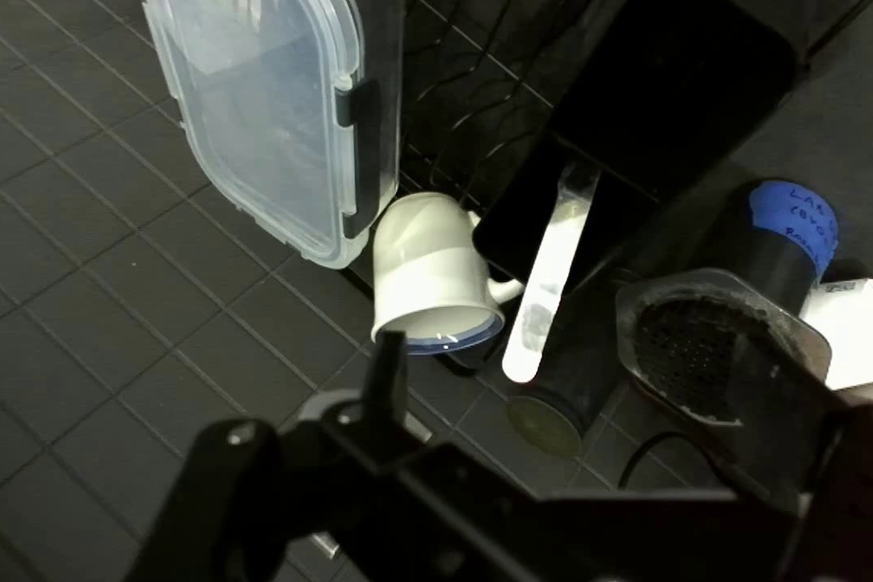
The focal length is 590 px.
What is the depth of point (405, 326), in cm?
42.5
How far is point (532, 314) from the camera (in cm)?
28.2
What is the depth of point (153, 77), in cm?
55.0
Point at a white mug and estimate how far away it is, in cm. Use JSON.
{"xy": [440, 297], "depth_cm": 37.2}
